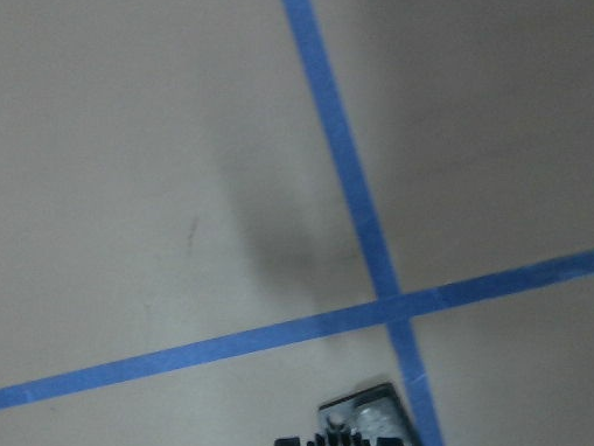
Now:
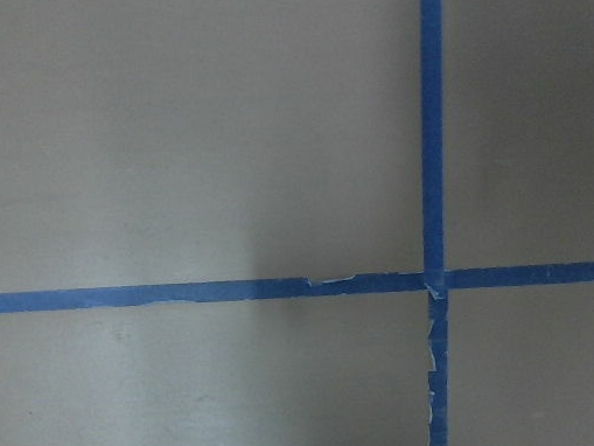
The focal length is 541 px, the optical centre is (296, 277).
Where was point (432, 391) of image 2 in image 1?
out of view
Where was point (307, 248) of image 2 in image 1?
out of view
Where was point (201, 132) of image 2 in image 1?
out of view
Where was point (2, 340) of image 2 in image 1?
[458, 339]
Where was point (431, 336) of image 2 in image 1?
out of view
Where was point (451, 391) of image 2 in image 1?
out of view
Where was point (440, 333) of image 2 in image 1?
out of view
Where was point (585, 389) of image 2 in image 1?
out of view
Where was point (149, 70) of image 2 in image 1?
out of view
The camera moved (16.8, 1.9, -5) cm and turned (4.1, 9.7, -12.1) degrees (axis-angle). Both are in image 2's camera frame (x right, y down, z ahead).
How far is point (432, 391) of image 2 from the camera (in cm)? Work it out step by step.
Match in image 1: out of view, so can't triangulate
Depth ≈ 27.8 cm
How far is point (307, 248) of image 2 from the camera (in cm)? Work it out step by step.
Match in image 1: out of view, so can't triangulate
Depth ≈ 26.7 cm
